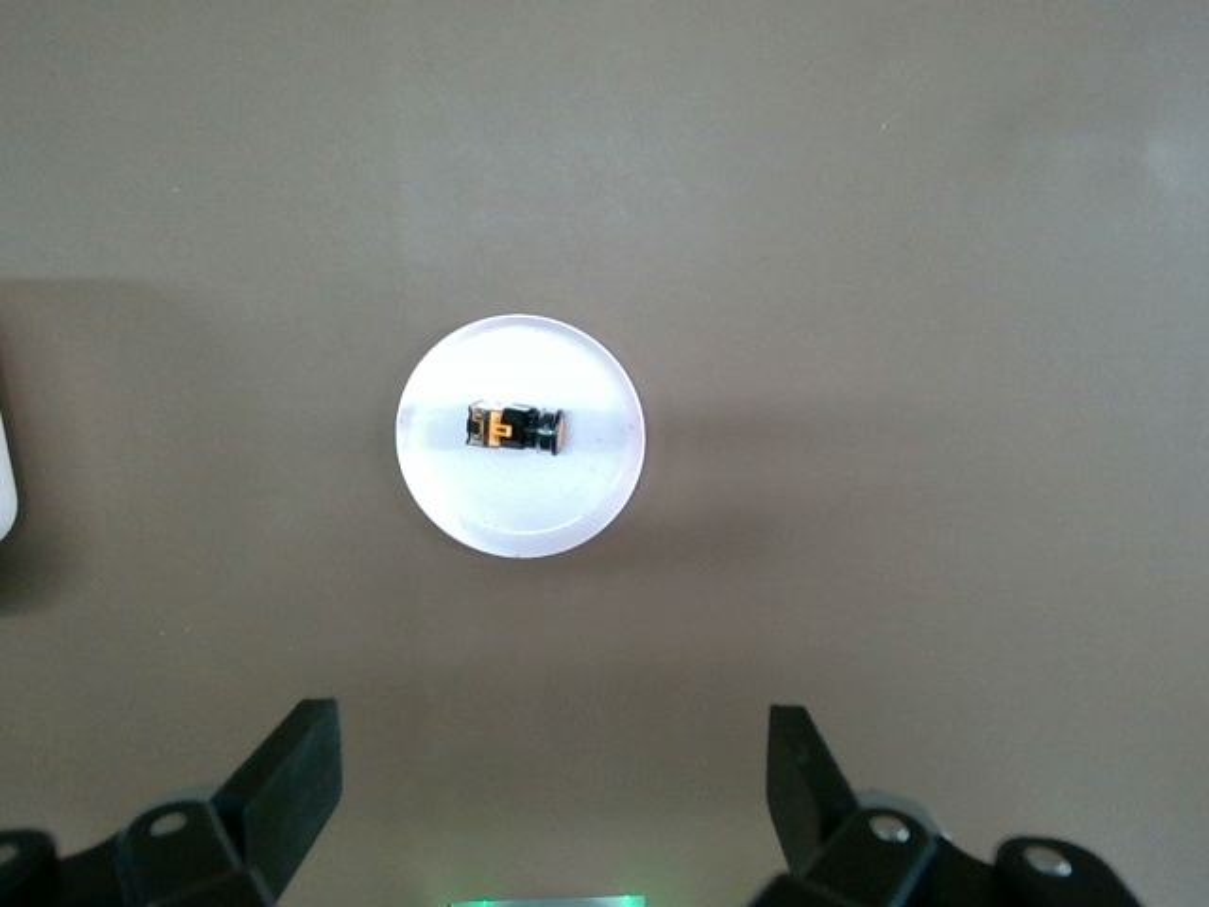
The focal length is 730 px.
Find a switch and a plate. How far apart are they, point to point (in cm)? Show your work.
Switch: pixel (516, 426), depth ≈ 52.3 cm
Plate: pixel (520, 514), depth ≈ 57.4 cm
Difference in the image plane ≈ 6.7 cm
Depth difference = 57.4 - 52.3 = 5.1 cm
Distance = √(difference in the image plane² + depth difference²) = √(6.7² + 5.1²) = 8.4 cm
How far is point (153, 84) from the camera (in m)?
0.503
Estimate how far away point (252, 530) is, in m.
0.576
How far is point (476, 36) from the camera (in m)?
0.502
